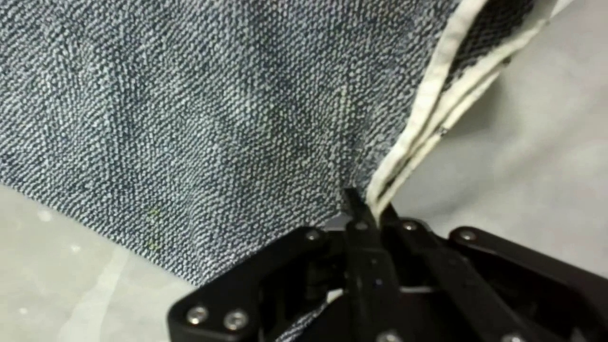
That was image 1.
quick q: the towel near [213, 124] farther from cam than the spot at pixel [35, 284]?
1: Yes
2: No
2
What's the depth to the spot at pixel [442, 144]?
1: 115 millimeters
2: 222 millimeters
2
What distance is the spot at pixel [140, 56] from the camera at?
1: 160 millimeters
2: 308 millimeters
1
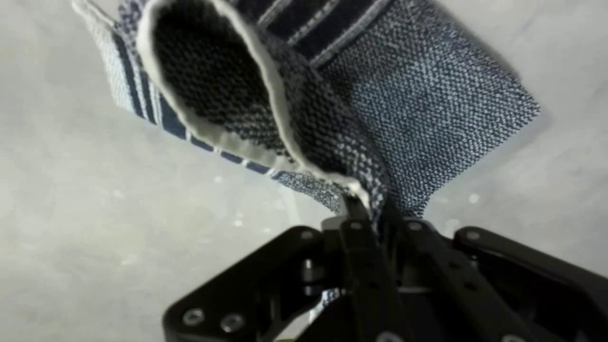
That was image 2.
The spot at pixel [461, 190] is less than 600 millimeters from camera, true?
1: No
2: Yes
2
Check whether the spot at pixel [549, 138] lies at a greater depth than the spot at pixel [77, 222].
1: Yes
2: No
2
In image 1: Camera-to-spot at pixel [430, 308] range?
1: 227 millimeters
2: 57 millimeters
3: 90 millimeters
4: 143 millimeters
3
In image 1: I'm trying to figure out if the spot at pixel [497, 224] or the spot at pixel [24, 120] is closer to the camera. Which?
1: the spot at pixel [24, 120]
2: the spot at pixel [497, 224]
1
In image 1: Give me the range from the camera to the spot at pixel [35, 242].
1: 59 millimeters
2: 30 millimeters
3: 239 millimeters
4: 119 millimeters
3
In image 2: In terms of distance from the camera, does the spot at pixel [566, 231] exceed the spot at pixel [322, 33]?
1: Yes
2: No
1
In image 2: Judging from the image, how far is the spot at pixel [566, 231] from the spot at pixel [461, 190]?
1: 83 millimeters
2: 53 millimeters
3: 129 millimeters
3
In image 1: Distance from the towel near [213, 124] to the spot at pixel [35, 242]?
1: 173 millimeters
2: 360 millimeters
1
